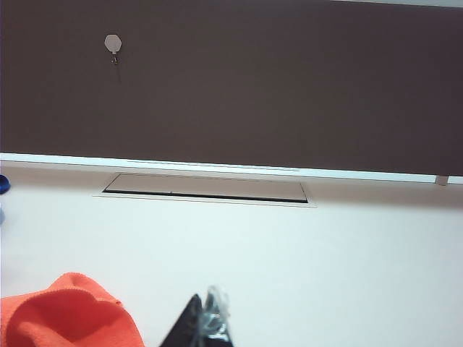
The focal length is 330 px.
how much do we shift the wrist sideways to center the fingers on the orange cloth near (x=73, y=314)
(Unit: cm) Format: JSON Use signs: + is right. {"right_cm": -12.9}
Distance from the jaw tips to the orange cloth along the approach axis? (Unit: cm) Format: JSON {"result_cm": 10.9}
